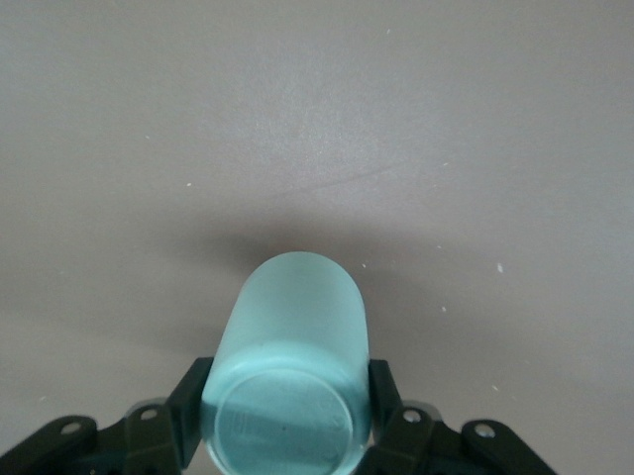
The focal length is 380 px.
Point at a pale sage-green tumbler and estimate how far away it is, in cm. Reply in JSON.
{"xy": [284, 408], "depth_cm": 11.6}
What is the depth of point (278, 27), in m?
0.219
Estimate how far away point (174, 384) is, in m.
0.249
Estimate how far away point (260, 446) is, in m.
0.118
